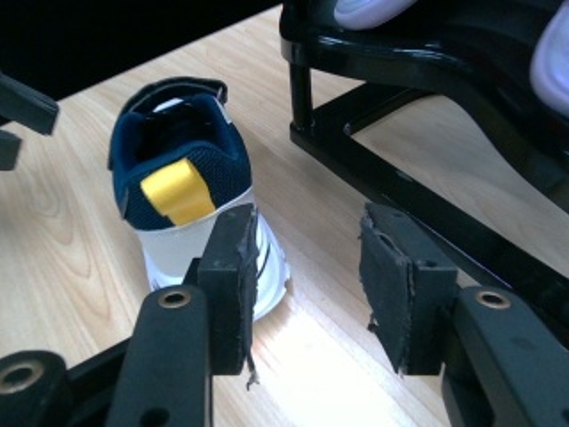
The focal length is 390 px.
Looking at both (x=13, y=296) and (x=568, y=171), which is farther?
(x=13, y=296)

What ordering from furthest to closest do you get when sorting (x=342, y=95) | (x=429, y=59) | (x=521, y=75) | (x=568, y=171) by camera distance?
(x=342, y=95) → (x=429, y=59) → (x=521, y=75) → (x=568, y=171)

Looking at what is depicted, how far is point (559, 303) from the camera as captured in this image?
0.20 m

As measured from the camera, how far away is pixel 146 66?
0.46 m

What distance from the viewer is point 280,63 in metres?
0.42

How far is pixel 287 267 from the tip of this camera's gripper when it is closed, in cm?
12.2

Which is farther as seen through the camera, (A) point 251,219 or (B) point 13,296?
(B) point 13,296

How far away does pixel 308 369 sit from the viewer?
0.20 meters

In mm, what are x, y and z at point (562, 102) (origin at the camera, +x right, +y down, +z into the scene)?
(102, -41, 143)

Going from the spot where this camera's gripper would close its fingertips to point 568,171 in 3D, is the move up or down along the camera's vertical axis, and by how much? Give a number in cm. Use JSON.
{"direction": "up", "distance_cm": 2.1}

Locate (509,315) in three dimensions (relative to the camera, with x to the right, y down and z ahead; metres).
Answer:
(0.038, 0.017, 0.065)

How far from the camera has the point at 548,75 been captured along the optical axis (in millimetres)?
145

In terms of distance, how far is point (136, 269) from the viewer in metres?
0.26

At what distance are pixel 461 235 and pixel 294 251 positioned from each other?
103 millimetres

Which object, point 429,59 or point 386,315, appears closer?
point 386,315

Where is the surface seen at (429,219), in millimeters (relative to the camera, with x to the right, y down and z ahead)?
(91, 4, 245)

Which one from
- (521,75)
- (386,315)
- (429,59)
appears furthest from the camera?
(429,59)

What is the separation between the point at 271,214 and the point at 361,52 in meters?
0.12

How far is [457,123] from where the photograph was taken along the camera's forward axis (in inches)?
12.71

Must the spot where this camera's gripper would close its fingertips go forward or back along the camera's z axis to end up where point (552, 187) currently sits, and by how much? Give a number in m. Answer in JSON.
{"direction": "forward", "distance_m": 0.033}

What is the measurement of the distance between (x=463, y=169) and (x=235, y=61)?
281mm

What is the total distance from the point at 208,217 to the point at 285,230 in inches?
3.73

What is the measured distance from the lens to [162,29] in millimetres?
509

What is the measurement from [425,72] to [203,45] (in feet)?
1.20

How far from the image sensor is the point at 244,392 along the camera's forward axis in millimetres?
198

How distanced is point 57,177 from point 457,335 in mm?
353

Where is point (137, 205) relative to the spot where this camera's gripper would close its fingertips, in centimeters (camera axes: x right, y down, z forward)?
(-7.3, -1.0, 6.1)
